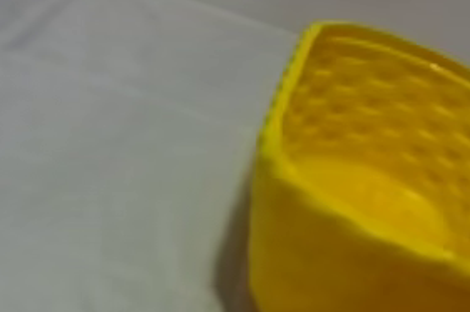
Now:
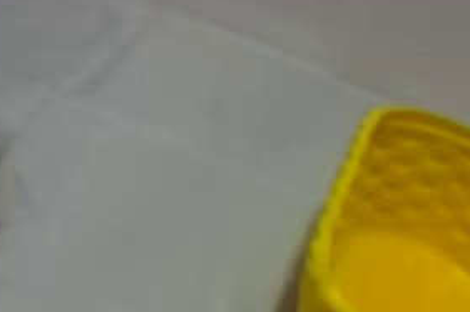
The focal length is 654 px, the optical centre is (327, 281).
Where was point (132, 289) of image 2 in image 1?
[73, 219]
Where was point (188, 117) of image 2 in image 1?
[122, 63]
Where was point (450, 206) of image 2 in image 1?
[397, 126]
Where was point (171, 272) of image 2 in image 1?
[113, 202]
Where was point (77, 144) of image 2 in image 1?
[11, 91]
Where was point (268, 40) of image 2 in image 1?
out of view
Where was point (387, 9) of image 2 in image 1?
out of view
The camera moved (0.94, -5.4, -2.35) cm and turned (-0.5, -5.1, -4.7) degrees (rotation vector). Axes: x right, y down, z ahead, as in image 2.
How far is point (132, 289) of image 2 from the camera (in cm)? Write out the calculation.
Same point in image 1: (73, 219)
Lens distortion: too large to triangulate
Depth by eye ≈ 38.7 cm
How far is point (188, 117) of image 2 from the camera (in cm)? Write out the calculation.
Same point in image 1: (122, 63)
Lens distortion: too large to triangulate
Depth by eye ≈ 50.9 cm
